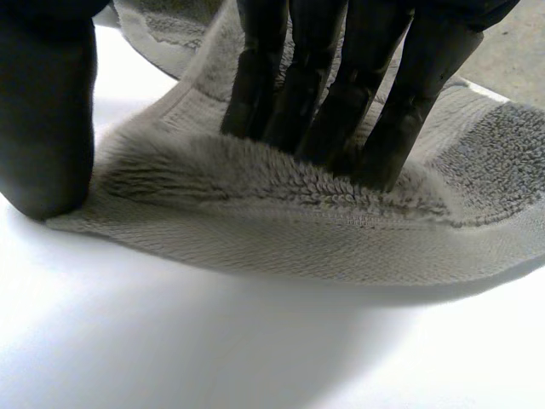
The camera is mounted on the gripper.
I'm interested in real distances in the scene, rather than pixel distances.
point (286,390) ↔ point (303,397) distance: 5 millimeters
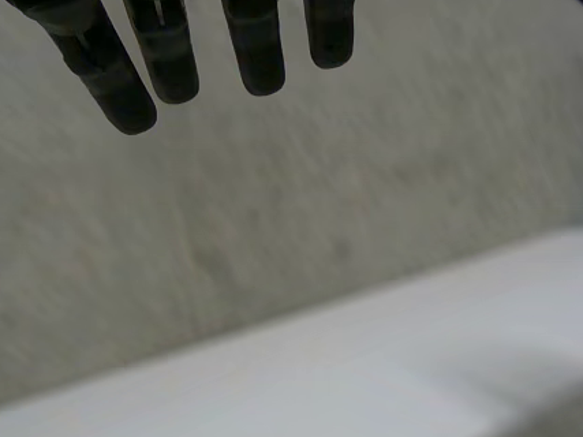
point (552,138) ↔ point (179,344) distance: 676 millimeters
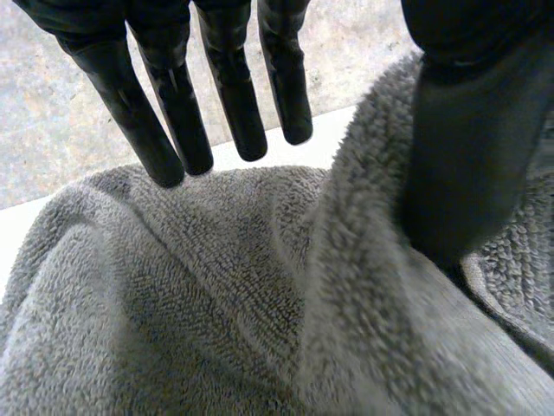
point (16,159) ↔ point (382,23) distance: 771 millimeters
